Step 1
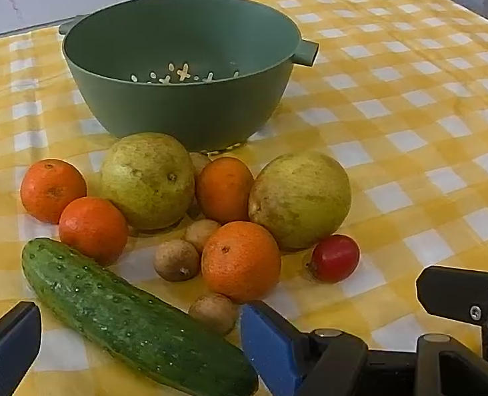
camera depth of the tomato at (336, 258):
288 millimeters
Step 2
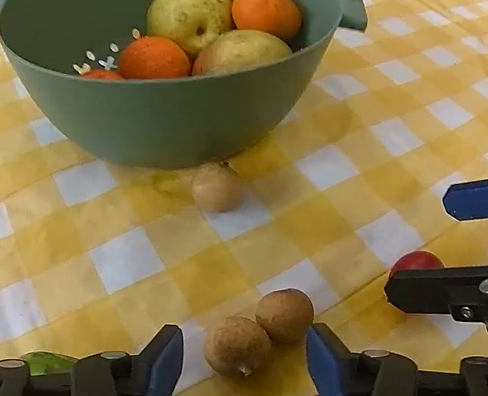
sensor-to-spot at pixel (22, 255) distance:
210 millimeters
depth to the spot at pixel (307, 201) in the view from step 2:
245 millimeters
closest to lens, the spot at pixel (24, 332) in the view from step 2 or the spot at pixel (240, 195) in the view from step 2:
the spot at pixel (24, 332) in the view from step 2
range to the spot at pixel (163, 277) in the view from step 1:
288 millimeters
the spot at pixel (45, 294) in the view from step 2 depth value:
197 millimeters
